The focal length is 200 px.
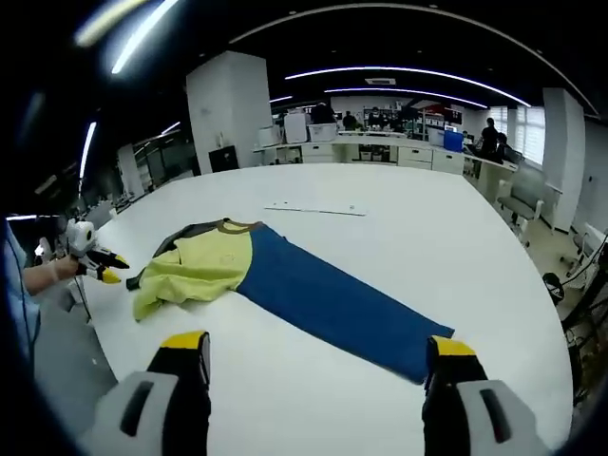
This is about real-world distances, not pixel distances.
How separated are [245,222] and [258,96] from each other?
3.22 metres

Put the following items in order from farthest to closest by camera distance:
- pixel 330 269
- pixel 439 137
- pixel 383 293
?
pixel 439 137 > pixel 330 269 > pixel 383 293

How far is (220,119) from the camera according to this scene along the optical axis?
2.26 meters

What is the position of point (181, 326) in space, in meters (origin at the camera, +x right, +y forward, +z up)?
(-0.206, 0.241, -0.127)

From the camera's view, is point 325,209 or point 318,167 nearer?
point 325,209

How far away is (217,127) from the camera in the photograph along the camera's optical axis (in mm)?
2343

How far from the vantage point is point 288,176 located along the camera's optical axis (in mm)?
883

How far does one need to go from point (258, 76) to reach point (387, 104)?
13.335 ft

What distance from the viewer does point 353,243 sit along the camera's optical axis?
38.5 cm

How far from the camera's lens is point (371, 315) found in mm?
240

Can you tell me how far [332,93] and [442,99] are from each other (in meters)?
3.54

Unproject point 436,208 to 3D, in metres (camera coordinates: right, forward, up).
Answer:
(0.344, 0.488, 0.102)

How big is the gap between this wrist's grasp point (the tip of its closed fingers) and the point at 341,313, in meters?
0.13

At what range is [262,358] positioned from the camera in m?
0.20

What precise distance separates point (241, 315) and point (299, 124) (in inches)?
97.54

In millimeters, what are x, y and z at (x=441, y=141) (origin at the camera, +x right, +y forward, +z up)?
(1617, 1943, 1326)

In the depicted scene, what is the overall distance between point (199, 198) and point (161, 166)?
217.07 inches

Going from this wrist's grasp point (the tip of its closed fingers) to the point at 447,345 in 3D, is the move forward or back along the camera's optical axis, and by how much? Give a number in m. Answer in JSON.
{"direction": "back", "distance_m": 0.046}

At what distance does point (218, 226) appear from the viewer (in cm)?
49.9

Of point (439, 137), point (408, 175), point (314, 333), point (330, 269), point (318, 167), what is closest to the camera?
point (314, 333)

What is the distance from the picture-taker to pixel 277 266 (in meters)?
0.34

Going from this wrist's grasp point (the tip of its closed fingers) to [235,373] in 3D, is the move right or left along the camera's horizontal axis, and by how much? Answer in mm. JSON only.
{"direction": "left", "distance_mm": 105}

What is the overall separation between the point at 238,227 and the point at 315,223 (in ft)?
0.64

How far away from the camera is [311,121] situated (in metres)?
2.34

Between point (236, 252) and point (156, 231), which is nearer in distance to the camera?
point (236, 252)

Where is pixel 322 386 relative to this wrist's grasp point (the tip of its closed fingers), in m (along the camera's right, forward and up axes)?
(-0.003, 0.044, -0.093)
